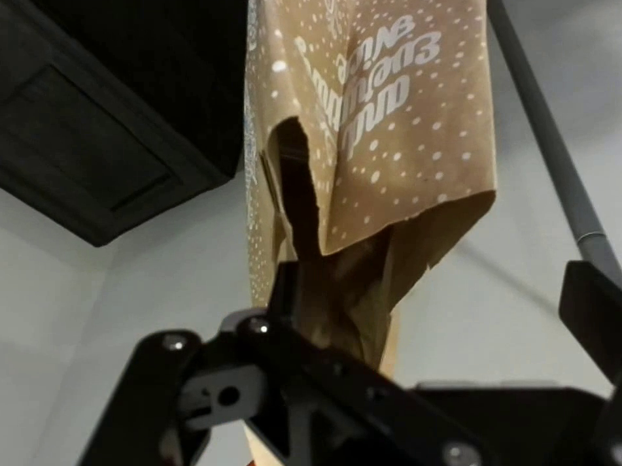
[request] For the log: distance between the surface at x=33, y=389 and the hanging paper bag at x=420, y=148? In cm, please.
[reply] Best guess: 145.1 centimetres.
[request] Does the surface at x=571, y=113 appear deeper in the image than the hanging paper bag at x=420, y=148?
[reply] yep
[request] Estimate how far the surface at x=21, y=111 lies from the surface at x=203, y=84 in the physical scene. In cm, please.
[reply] Looks like 39.1 centimetres.
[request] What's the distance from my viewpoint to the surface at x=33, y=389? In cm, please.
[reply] The depth is 133.9 centimetres.
